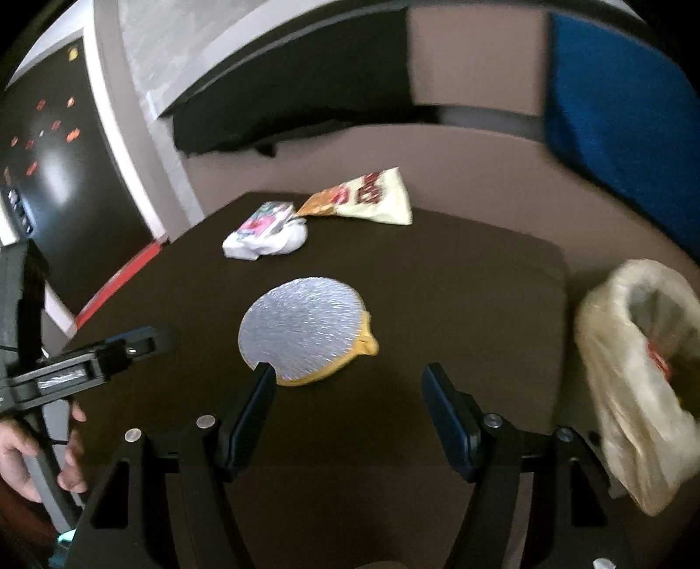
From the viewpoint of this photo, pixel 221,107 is 38.1 cm away.
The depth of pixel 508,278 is 22.5 cm.
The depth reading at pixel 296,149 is 40.0 cm.
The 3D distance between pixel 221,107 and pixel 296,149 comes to 19.7 cm.
